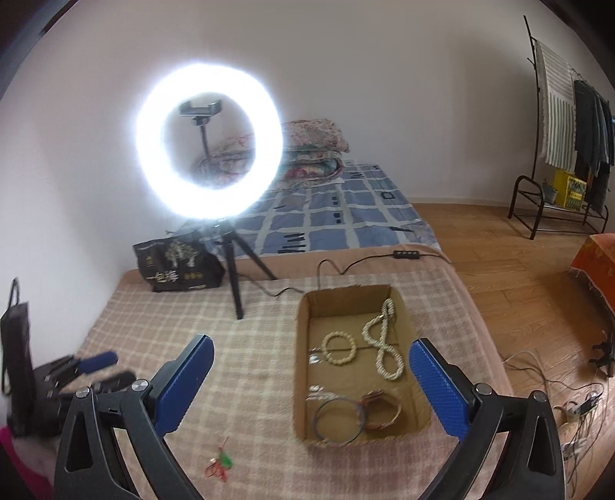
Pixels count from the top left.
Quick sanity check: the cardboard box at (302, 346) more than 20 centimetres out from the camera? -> yes
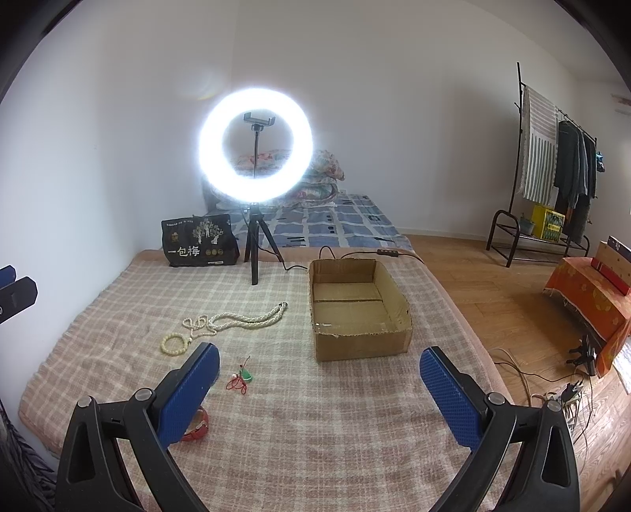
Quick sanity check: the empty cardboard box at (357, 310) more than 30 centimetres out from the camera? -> yes
